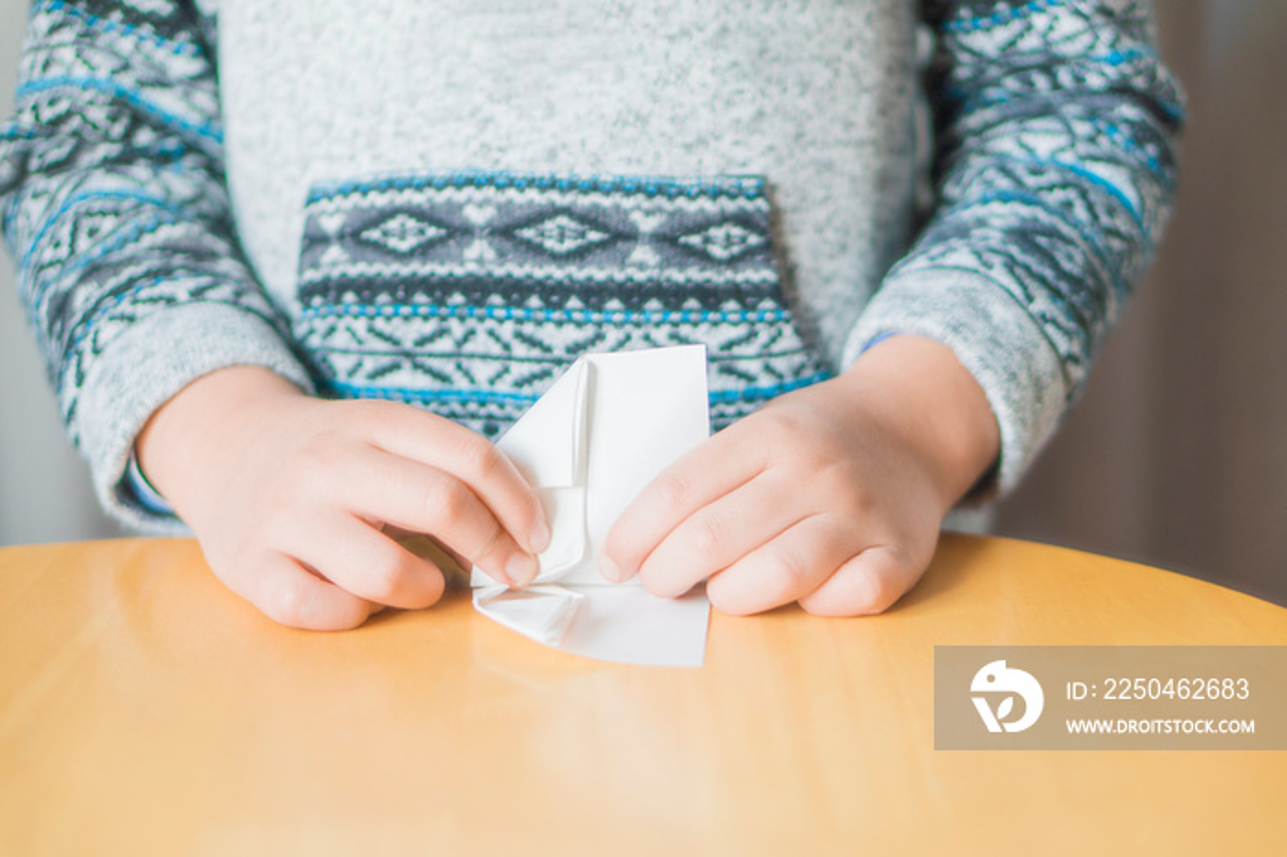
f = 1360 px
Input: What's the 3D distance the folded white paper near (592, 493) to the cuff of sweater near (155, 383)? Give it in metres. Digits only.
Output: 0.153
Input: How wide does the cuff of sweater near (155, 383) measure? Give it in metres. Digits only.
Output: 0.070
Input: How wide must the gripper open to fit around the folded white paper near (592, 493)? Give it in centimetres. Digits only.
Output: 6.8
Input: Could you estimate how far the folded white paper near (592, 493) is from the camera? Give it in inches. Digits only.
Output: 14.6
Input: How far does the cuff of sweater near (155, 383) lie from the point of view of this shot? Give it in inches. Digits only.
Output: 16.8
